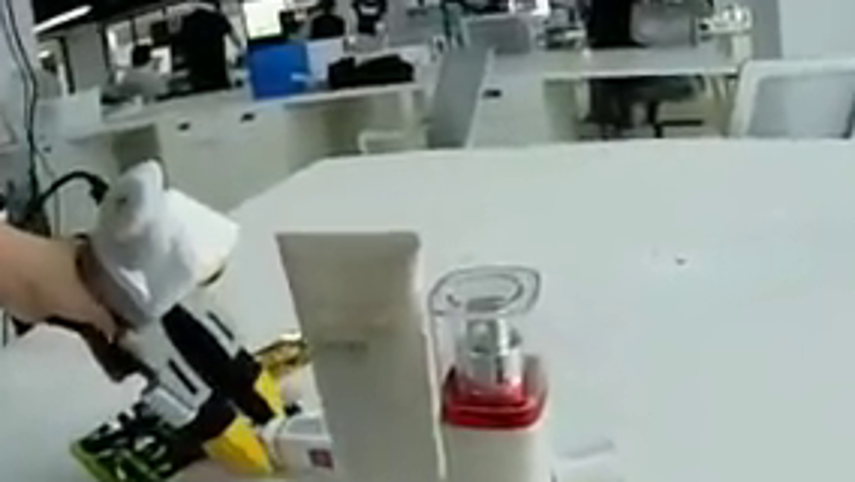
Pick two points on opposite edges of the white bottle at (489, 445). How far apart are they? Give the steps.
Actual size ≈ 3.8 cm
Edges: (443, 449), (545, 441)
Apparent size = √((545 - 443)² + (449 - 441)²) = 102 px
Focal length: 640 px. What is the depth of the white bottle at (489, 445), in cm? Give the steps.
Distance = focal length × actual size / apparent size = 640 × 3.8 / 102 = 23.8 cm
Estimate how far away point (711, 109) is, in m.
3.177
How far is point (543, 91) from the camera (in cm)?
242.6
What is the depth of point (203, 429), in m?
0.374
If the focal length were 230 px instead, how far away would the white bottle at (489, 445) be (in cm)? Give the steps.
Distance = focal length × actual size / apparent size = 230 × 3.8 / 102 = 8.6 cm
